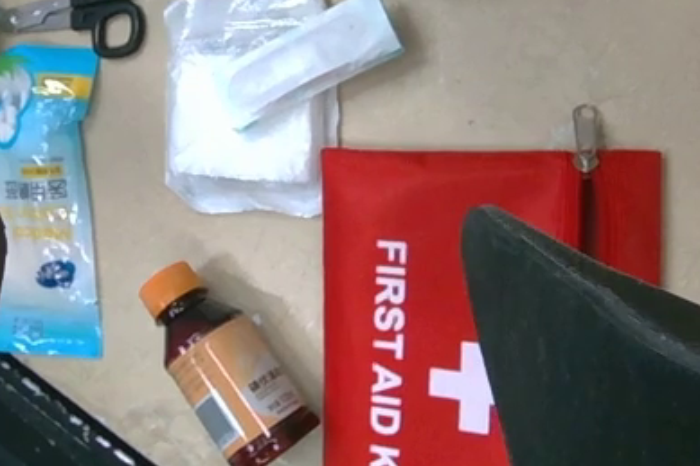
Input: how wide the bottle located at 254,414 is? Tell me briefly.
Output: 0.042m
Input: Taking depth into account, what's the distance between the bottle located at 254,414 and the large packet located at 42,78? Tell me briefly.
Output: About 0.215m, straight-line.
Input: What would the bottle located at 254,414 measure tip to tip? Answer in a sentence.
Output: My estimate is 0.097m.
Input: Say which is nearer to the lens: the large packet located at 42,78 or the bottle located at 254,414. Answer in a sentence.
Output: The bottle is nearer.
